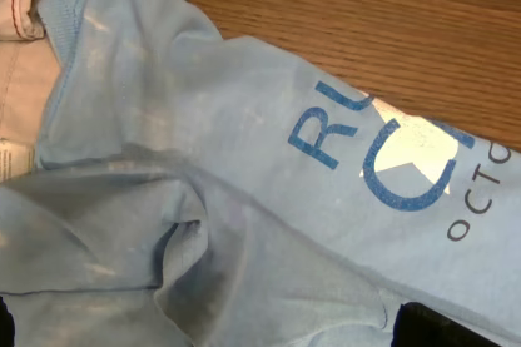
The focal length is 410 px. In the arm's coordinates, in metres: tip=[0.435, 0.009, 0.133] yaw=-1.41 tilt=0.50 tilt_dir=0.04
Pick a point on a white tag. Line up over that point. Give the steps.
White tag: at (5, 155)
Spot straight below the gripper: (186, 248)
Gap right in the picture ≈ -0.089 m
Gap up in the picture ≈ 0.045 m
Picture right, in the arm's axes = (cos(yaw), sin(yaw)) = (cos(-1.41), sin(-1.41)) = (0.160, -0.987)
Picture up, in the arm's axes = (-sin(yaw), cos(yaw)) = (0.987, 0.160)
Move = gap right * picture right + gap up * picture up = -0.089 * (0.160, -0.987) + 0.045 * (0.987, 0.160) = (0.030, 0.095) m
Goal = tip + move = (0.435, 0.009) + (0.030, 0.095) = (0.465, 0.104) m
Distance to move = sqrt(0.030^2 + 0.095^2) = 0.100 m
Lined up before moving (within 0.02 m)? 0.100 >= 0.02, so no
